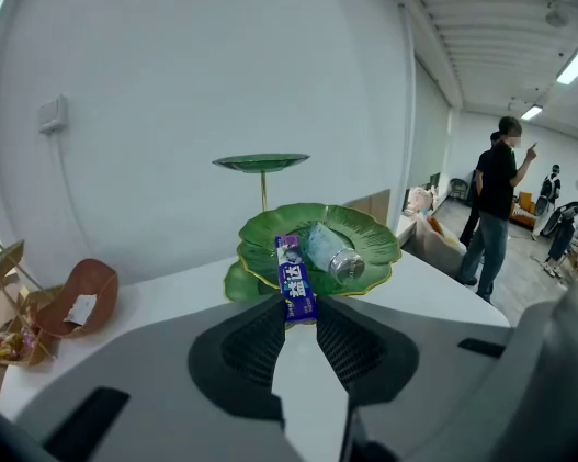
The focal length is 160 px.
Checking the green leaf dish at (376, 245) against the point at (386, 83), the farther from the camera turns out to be the point at (386, 83).
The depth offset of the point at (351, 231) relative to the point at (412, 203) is -196.6 centimeters.
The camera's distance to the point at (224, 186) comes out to 50.9 centimeters.
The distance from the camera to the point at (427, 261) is 169.0 centimeters.
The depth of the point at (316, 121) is 58.9 centimeters.
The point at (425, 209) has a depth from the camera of 214.8 centimeters.
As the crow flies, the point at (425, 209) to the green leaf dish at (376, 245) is 284.8 centimeters.
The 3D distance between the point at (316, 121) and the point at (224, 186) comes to 45.2 centimeters.
